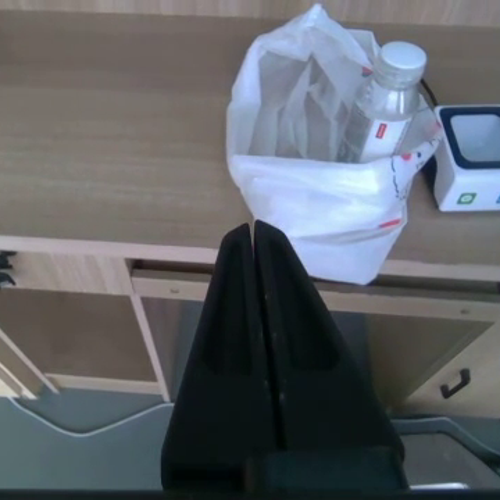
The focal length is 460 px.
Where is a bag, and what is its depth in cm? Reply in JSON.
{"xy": [335, 203], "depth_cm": 40.8}
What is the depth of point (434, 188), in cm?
49.3
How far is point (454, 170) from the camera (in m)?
0.46
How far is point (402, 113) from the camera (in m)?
0.37
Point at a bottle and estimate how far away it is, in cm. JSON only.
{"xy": [388, 95], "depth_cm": 36.5}
